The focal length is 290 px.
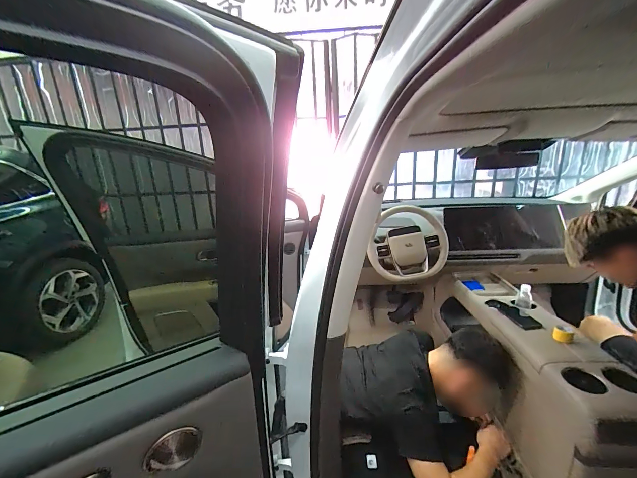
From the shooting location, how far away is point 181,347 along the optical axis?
562mm

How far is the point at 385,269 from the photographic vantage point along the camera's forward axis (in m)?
1.453

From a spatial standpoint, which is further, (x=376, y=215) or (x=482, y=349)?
(x=482, y=349)

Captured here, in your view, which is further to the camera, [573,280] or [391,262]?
[573,280]

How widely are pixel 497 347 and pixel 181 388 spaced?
0.984 meters

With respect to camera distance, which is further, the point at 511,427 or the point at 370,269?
the point at 370,269

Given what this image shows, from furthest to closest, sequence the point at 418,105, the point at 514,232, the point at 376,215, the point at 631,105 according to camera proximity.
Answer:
the point at 514,232 → the point at 631,105 → the point at 376,215 → the point at 418,105

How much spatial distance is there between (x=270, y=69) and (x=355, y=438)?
4.206ft

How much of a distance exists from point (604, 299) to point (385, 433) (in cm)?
167.7

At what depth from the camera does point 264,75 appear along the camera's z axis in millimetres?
398

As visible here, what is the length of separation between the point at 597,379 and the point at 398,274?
759 mm

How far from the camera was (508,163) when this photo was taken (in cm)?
132.2

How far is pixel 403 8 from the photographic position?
0.333m

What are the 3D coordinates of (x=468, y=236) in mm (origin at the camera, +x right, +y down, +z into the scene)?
(1095, -17, 2151)

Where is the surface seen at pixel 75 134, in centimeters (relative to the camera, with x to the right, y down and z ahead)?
(-93.6, -40.3, 113.7)

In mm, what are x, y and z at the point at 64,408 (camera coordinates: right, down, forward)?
(-362, 242, 420)

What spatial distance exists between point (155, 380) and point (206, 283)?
1129mm

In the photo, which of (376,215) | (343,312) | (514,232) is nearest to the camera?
(376,215)

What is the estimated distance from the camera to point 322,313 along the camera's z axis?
63.7 cm

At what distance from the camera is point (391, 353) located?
4.098 ft

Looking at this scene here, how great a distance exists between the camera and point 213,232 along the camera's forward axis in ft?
4.886

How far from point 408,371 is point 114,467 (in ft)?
3.052

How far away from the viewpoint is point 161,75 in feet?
0.939
